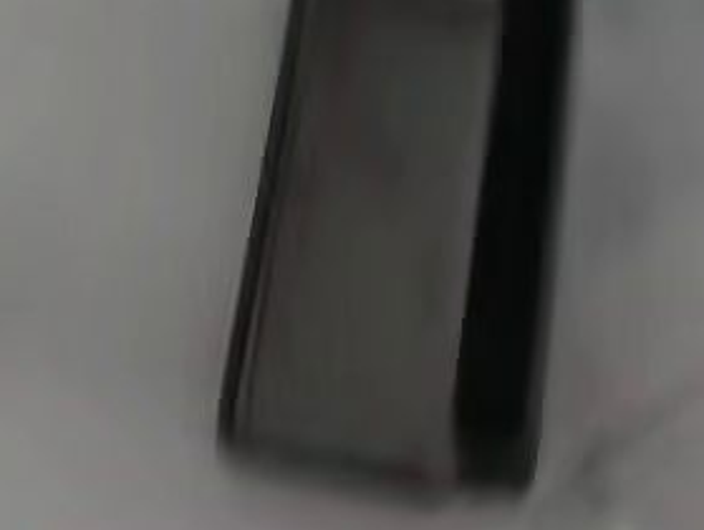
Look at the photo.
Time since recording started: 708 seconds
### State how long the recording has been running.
The recording has been running for 708 seconds.

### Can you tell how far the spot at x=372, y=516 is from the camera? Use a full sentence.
Relative to the camera, the spot at x=372, y=516 sits at a depth of 40.5 cm.

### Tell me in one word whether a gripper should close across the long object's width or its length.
Width

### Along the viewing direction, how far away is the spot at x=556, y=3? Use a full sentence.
Along the camera's viewing axis, the spot at x=556, y=3 is 39.4 cm out.

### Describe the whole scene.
A blurry, long grey panel with dark edges extends from the top of the view toward the bottom, tilted slightly. The right edge is much thicker and blacker than the left one. The background around it is plain, smooth and grey.

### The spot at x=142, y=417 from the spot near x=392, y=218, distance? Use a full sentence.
Taking depth into account, the spot at x=142, y=417 and the spot near x=392, y=218 are 9.4 cm apart.

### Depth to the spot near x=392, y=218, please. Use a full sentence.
The distance from the camera to the spot near x=392, y=218 is 43.5 cm.

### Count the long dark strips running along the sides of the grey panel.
Two strips

